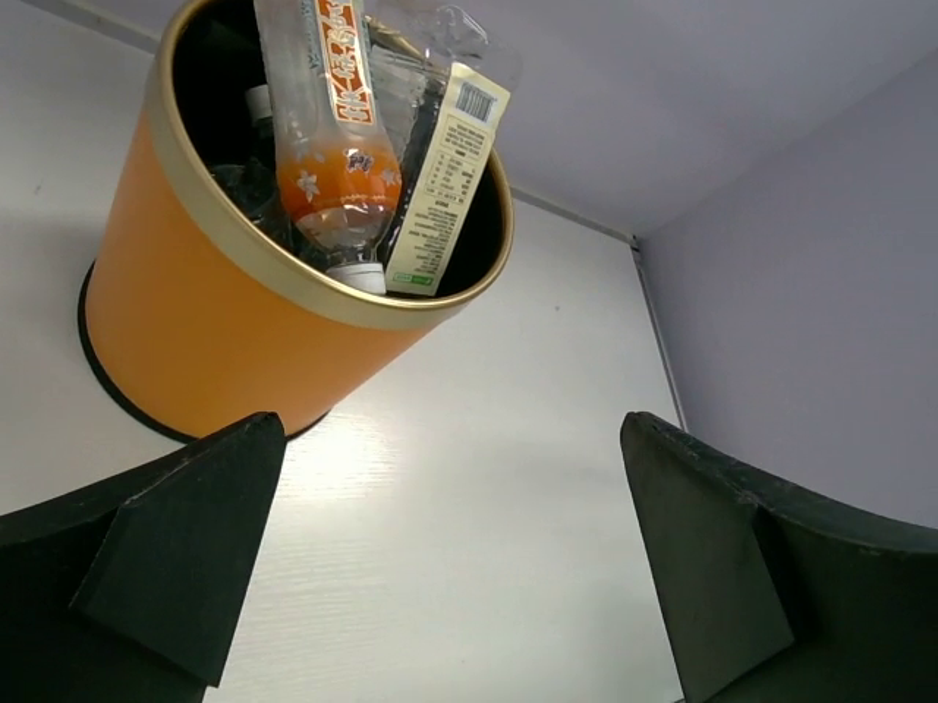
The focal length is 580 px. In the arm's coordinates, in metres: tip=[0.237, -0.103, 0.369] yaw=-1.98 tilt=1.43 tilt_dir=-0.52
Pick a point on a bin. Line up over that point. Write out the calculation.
Bin: at (210, 328)
Where the gripper would land: (162, 583)
Error right in the picture ≈ -0.035 m (measured in the arm's xy plane; from this camera angle, the point appears right of the landing spot)
Error up in the picture ≈ 0.115 m
Picture right, in the arm's axes = (cos(yaw), sin(yaw)) = (cos(-1.98), sin(-1.98)) = (-0.398, -0.917)
Picture up, in the arm's axes = (-sin(yaw), cos(yaw)) = (0.917, -0.398)
Move = error right × picture right + error up × picture up = -0.035 × (-0.398, -0.917) + 0.115 × (0.917, -0.398) = (0.119, -0.014) m
New position = tip + move = (0.237, -0.103) + (0.119, -0.014) = (0.356, -0.117) m
Distance to move = √(0.119² + (-0.014)²) = 0.120 m
Lined up before moving (within 0.02 m)? 0.120 ≥ 0.02, so no
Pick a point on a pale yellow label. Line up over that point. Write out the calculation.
Pale yellow label: at (474, 106)
Where the gripper would land: (162, 583)
Error right in the picture ≈ 0.054 m
Error up in the picture ≈ 0.234 m
Picture right, in the arm's axes = (cos(yaw), sin(yaw)) = (cos(-1.98), sin(-1.98)) = (-0.398, -0.917)
Picture up, in the arm's axes = (-sin(yaw), cos(yaw)) = (0.917, -0.398)
Move = error right × picture right + error up × picture up = 0.054 × (-0.398, -0.917) + 0.234 × (0.917, -0.398) = (0.193, -0.143) m
New position = tip + move = (0.237, -0.103) + (0.193, -0.143) = (0.430, -0.246) m
Distance to move = √(0.193² + (-0.143)²) = 0.240 m
Lined up before moving (within 0.02 m)? 0.240 ≥ 0.02, so no
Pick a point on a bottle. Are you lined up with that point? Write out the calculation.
Bottle: at (337, 161)
Where the gripper would land: (162, 583)
Error right in the picture ≈ -0.014 m (measured in the arm's xy plane; from this camera angle, the point appears right of the landing spot)
Error up in the picture ≈ 0.161 m
Picture right, in the arm's axes = (cos(yaw), sin(yaw)) = (cos(-1.98), sin(-1.98)) = (-0.398, -0.917)
Picture up, in the arm's axes = (-sin(yaw), cos(yaw)) = (0.917, -0.398)
Move = error right × picture right + error up × picture up = -0.014 × (-0.398, -0.917) + 0.161 × (0.917, -0.398) = (0.153, -0.051) m
New position = tip + move = (0.237, -0.103) + (0.153, -0.051) = (0.390, -0.154) m
Distance to move = √(0.153² + (-0.051)²) = 0.161 m
Lined up (within 0.02 m)? 0.161 ≥ 0.02, so no
